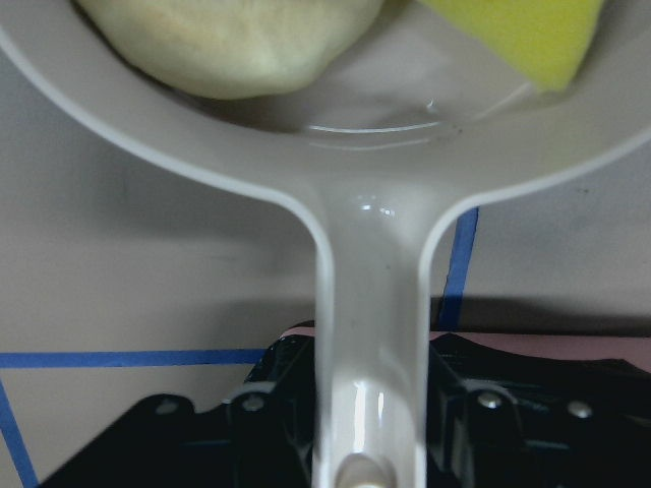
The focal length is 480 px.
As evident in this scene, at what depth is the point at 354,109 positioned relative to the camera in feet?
0.618

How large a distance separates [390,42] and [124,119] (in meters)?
0.100

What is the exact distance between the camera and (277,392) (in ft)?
0.349

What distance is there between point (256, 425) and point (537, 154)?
11.5 centimetres

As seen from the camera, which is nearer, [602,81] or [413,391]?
[413,391]

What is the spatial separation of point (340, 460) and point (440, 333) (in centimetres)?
12.8

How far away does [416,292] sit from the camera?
0.444 feet

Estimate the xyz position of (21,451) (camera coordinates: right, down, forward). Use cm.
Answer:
(-17.8, 11.9, 26.9)

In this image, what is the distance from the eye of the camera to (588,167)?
0.443ft

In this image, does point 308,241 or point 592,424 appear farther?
point 308,241

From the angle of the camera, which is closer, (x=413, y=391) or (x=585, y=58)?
(x=413, y=391)

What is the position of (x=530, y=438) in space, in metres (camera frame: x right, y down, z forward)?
(0.041, 0.041, 0.098)

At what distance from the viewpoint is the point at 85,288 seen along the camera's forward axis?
0.227m

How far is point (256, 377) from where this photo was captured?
9.03 inches

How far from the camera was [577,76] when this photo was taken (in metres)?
0.170

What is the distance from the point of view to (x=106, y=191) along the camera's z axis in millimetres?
207

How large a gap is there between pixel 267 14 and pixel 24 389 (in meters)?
0.232

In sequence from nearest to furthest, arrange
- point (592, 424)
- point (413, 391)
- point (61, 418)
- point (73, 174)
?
1. point (592, 424)
2. point (413, 391)
3. point (73, 174)
4. point (61, 418)

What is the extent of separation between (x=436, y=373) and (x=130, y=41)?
13.3 centimetres

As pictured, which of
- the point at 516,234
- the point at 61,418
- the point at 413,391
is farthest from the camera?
the point at 61,418

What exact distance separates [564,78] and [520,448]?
13.3cm

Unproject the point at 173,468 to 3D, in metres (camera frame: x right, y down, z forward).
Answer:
(-0.030, 0.043, 0.090)

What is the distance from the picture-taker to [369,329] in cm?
13.6
